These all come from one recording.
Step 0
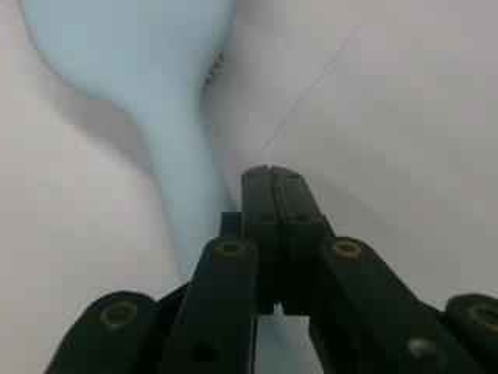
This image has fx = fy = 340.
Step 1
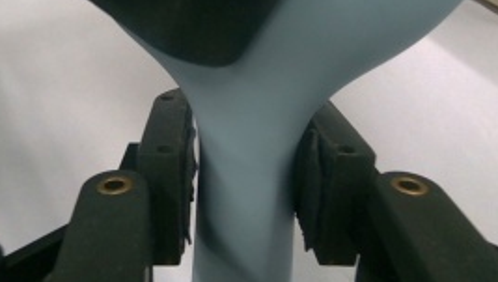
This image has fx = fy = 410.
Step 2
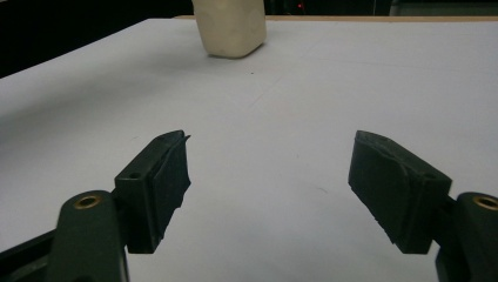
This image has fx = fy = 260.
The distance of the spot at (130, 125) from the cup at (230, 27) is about 17.8 centimetres.
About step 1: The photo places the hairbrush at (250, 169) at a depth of 8.7 centimetres.
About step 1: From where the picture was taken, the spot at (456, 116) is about 22.0 centimetres away.
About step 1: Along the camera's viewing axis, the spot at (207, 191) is 9.0 centimetres out.
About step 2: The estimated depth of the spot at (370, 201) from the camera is 9.0 centimetres.
